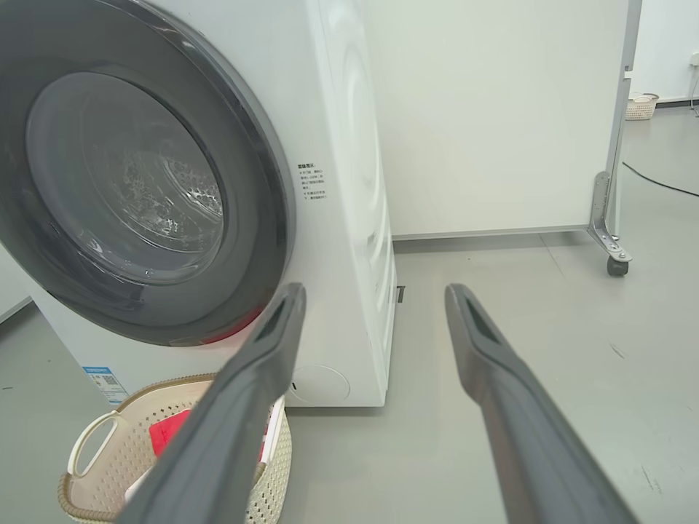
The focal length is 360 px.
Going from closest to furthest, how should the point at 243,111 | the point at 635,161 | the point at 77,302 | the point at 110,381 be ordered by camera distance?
1. the point at 243,111
2. the point at 77,302
3. the point at 110,381
4. the point at 635,161

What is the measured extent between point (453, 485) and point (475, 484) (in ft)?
0.096

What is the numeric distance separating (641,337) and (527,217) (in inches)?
17.19

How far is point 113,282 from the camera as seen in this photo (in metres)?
0.496

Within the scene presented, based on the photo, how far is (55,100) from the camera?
0.401m

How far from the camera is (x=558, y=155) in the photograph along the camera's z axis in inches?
35.30

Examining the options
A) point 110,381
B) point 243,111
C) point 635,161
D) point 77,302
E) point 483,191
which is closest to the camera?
point 243,111

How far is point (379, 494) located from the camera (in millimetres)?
477

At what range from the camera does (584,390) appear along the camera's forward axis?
56.5 centimetres

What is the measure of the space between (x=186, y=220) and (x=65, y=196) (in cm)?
16.2

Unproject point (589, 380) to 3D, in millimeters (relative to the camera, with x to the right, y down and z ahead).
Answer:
(413, 203, 581)

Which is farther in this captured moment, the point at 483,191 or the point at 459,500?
the point at 483,191

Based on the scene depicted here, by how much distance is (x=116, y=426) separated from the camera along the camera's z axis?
1.718 feet

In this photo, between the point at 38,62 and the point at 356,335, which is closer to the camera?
the point at 38,62

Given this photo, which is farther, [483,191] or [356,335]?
[483,191]

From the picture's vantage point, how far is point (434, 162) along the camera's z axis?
3.174 ft

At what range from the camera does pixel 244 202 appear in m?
0.409

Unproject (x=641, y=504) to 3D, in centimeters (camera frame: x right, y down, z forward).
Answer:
(36.7, 30.4, 39.8)

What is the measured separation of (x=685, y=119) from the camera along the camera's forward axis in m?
2.133

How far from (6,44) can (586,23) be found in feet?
3.211

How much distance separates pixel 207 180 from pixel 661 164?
185.3 centimetres

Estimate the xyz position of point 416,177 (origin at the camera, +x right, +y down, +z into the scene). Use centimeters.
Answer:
(18.2, -22.9, 99.6)

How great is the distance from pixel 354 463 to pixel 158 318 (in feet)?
1.181
